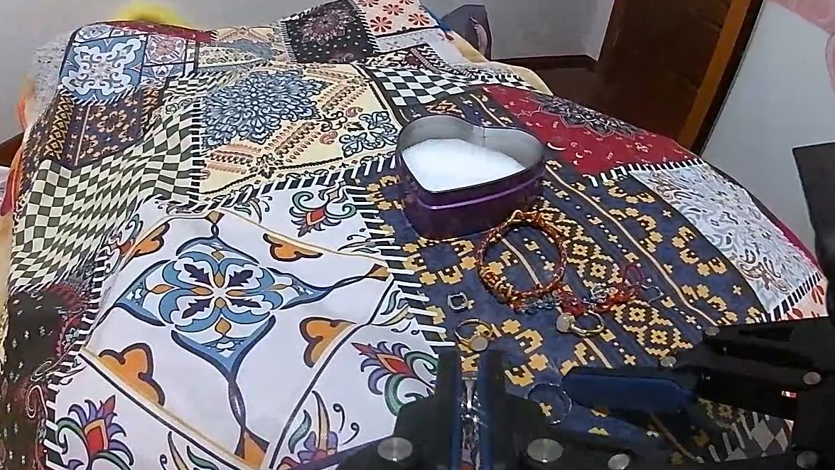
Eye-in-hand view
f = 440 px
- the heart-shaped purple tin observed depth: 25.3 cm
- the heart-shaped purple tin aperture needed: 9.0 cm
- direct distance the patchwork bedspread seen at (x=228, y=301)–the heart-shaped purple tin seen at (x=461, y=211): 13.8 cm
